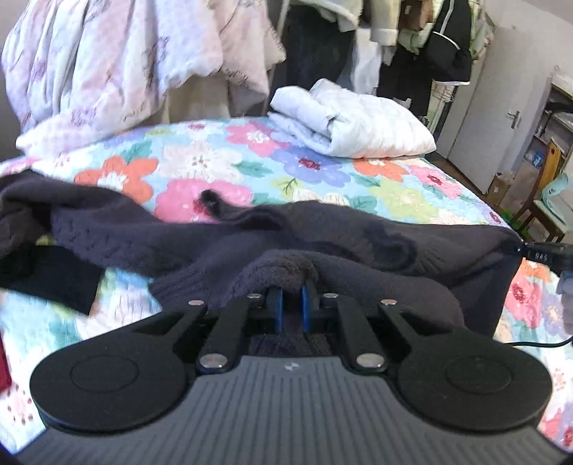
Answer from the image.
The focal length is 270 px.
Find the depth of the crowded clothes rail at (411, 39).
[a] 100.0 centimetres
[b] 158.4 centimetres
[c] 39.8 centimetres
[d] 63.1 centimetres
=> a
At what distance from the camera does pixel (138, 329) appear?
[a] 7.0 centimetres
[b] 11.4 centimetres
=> a
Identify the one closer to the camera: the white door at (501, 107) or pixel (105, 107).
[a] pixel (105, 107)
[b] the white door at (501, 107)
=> a
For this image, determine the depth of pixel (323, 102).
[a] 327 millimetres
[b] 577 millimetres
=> b
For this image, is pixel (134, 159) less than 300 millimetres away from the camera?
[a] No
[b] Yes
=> a
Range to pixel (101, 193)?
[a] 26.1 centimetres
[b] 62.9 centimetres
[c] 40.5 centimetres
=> a
